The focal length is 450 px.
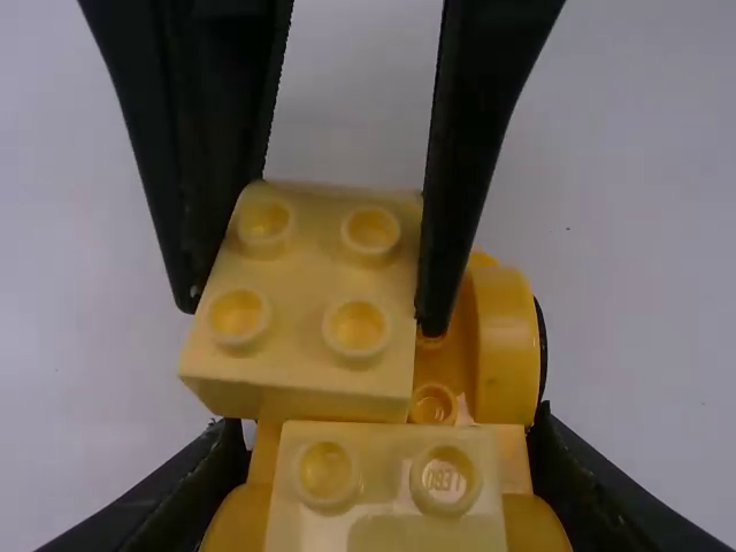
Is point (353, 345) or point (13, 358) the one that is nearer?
point (353, 345)

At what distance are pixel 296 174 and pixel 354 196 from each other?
3.07 inches

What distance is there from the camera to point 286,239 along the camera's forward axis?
0.238 ft

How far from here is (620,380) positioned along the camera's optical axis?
0.358 feet

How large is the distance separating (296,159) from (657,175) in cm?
12.0

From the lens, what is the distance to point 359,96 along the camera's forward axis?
17.3 cm

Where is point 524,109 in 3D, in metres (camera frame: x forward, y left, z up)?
(0.166, -0.055, 0.063)

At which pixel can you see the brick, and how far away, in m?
(312, 300), 0.069 m

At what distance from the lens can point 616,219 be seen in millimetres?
137

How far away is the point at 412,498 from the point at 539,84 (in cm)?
16.5

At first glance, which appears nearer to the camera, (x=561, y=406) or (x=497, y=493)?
(x=497, y=493)

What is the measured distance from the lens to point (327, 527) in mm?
61

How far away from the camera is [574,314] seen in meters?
0.12

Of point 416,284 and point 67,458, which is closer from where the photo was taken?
point 416,284

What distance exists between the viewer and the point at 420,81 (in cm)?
17.7

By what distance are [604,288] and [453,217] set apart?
82mm

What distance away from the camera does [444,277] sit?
66 mm

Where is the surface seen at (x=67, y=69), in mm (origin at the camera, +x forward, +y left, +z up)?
(191, 134, 91)
